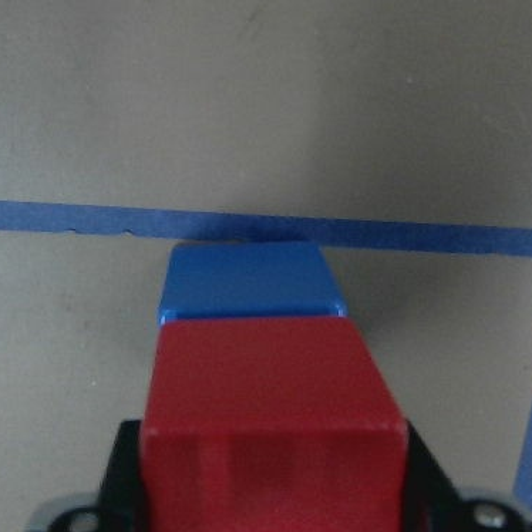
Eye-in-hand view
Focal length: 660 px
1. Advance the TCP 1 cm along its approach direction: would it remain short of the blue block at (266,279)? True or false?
True.
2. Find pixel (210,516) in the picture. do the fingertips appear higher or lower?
Higher.
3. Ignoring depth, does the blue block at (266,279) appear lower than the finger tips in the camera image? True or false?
False.
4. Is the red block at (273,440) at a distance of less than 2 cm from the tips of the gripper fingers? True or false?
False.
